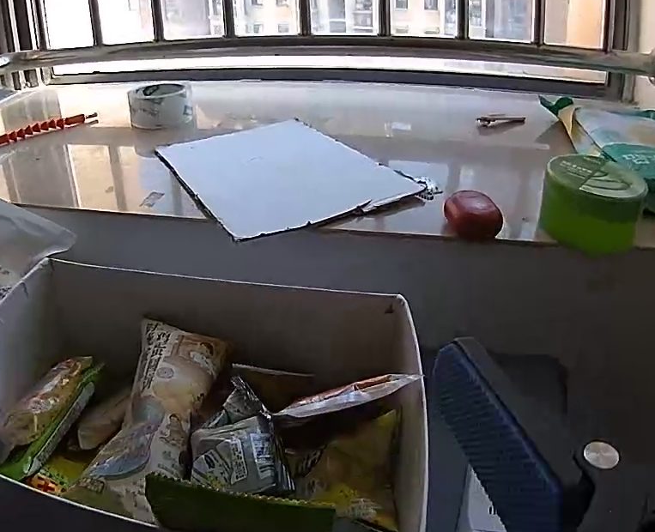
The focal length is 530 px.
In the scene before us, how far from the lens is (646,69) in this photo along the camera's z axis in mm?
727

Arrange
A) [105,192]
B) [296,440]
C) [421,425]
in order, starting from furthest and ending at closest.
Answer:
[105,192] → [296,440] → [421,425]

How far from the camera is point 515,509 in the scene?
8.4cm

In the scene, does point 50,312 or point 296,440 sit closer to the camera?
point 296,440

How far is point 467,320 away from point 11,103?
905mm

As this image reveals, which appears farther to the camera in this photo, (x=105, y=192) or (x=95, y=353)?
(x=105, y=192)

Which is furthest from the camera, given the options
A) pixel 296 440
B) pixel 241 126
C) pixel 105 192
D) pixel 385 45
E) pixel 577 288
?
pixel 385 45

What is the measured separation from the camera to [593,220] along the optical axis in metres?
0.409

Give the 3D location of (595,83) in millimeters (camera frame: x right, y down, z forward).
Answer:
(529, -317, 876)

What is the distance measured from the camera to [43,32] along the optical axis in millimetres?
829

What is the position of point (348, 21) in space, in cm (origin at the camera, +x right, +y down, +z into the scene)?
(4.7, -38.5, 78.2)

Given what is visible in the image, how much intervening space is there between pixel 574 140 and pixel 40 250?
0.645m

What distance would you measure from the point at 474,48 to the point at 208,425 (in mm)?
688

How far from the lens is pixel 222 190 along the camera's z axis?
20.03 inches

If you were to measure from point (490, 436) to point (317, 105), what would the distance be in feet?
2.459

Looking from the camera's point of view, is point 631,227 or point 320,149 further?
point 320,149

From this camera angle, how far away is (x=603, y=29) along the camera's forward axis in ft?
2.413

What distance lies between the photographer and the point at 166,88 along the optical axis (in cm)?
74.0

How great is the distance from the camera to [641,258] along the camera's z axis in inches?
16.97

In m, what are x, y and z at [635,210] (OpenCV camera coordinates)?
(0.270, -0.036, 0.401)

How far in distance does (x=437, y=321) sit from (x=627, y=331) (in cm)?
20.6

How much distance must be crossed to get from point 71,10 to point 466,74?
0.747 m

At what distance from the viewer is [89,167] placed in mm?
572
